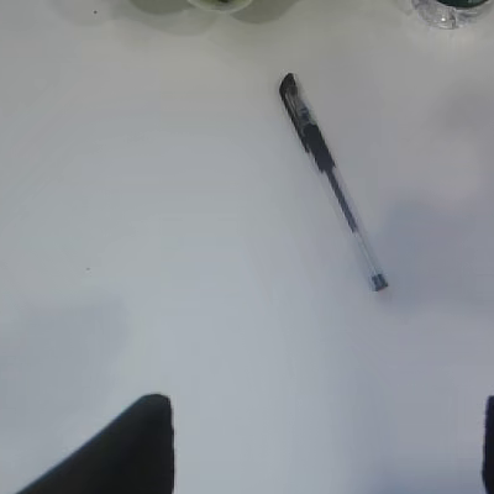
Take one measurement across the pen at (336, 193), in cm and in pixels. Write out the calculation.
Physical size ≈ 14.9 cm
Endpoints: (284, 77), (380, 289)
Apparent size = √((380 - 284)² + (289 - 77)²) = 233 px
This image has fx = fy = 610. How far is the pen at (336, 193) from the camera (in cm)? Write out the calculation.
Distance = focal length × physical size / apparent size = 610 × 14.9 / 233 = 39.0 cm
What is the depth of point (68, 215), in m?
0.370
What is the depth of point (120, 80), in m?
0.390
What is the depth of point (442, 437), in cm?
35.4
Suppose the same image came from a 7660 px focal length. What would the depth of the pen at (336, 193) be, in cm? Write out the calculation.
Distance = focal length × physical size / apparent size = 7660 × 14.9 / 233 = 489.8 cm
